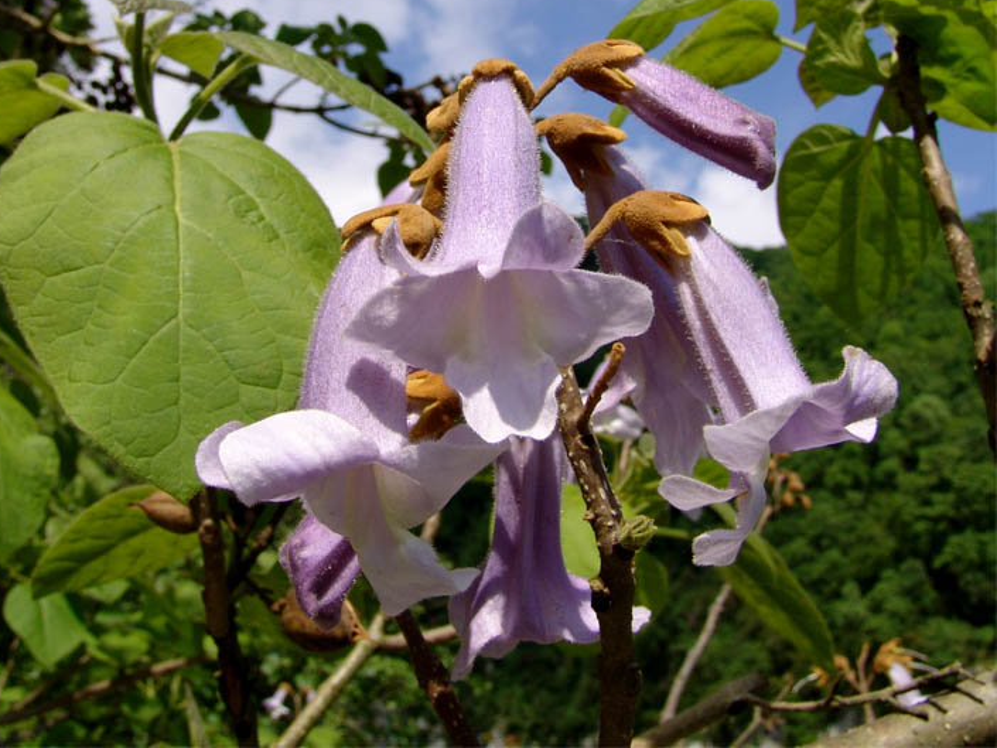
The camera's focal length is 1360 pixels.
Q: How far should the jaws open to grab the large heart-shaped leaf seen at column 159, row 280 (centimeters)?
A: Something like 5.9 centimetres.
Q: What's the flower cluster's width (centimeters)?
A: Best guess: 9.8 centimetres.
Q: What's the z-distance of the flower cluster from the camera (centimeters)?
A: About 20.2 centimetres.
Q: Depth reading at the flower petal seen at column 290, row 454 (centimeters)?
A: It's 18.0 centimetres away.
Q: In this picture, how far from the camera is the large heart-shaped leaf seen at column 159, row 280 (centimeters)?
A: Roughly 22.7 centimetres from the viewpoint.
